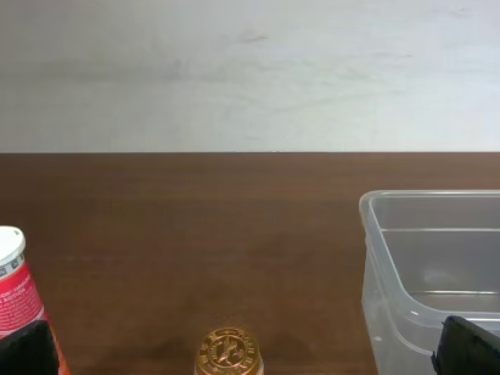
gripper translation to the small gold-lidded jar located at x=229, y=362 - left 1.2 centimeters, down 12.0 centimeters, forward 10.0 centimeters
